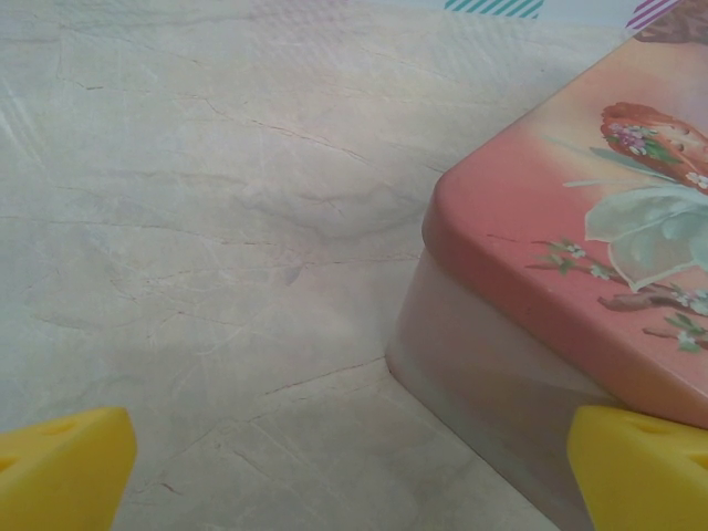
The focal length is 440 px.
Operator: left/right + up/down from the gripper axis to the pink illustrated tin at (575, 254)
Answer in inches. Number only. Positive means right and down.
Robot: (1.8, -1.4)
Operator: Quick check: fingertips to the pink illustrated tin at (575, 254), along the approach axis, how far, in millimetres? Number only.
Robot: 14
